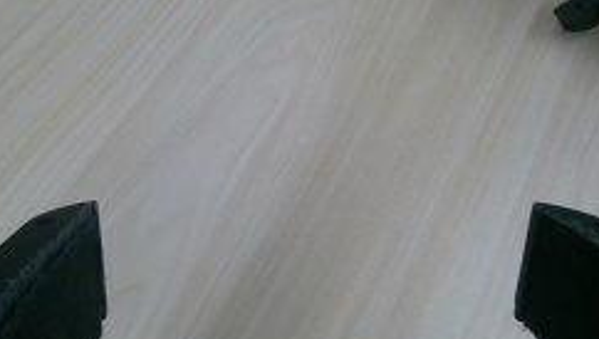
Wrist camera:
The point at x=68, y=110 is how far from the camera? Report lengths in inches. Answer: Roughly 10.2in.
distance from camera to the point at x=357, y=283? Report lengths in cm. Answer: Roughly 23.5cm.
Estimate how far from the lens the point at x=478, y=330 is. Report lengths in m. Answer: Roughly 0.231m.
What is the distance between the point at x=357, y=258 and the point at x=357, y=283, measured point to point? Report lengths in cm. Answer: Roughly 1.1cm.
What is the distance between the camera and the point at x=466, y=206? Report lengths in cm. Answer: Roughly 25.6cm.
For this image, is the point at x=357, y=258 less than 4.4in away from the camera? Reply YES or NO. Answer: NO.
